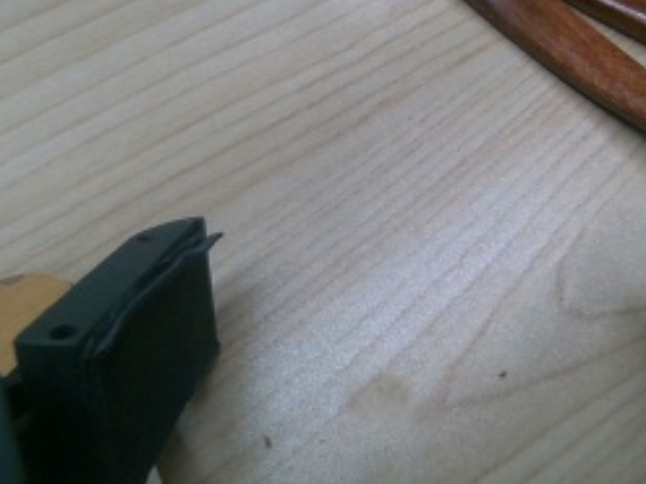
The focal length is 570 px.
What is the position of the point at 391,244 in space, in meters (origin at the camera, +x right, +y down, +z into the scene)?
(0.013, 0.000, 0.110)

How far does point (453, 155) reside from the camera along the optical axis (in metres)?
0.12

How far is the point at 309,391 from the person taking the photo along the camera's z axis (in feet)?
0.33

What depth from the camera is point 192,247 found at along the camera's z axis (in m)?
0.08

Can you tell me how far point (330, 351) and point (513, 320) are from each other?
0.03 metres

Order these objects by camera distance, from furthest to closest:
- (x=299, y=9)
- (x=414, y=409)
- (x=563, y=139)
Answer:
(x=299, y=9), (x=563, y=139), (x=414, y=409)

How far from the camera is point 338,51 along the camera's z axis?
5.20 inches

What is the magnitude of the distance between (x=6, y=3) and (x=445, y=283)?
13.0 centimetres

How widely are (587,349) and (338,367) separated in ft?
0.14

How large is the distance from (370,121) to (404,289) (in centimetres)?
3.9

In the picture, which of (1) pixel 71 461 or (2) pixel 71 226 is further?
(2) pixel 71 226

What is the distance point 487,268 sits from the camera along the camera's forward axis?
10.6cm

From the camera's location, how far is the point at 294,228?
0.11 m

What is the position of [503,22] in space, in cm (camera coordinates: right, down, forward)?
(4.3, -5.2, 12.8)

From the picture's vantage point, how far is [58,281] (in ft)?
0.33

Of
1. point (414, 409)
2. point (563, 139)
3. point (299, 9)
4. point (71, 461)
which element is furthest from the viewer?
point (299, 9)

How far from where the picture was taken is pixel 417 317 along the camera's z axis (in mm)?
103

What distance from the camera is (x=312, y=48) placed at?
13.3cm

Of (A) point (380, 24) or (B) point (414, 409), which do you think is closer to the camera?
(B) point (414, 409)

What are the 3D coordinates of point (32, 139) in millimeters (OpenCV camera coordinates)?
(-62, -22, 128)

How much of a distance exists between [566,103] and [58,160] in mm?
111

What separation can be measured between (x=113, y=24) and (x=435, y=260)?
98mm
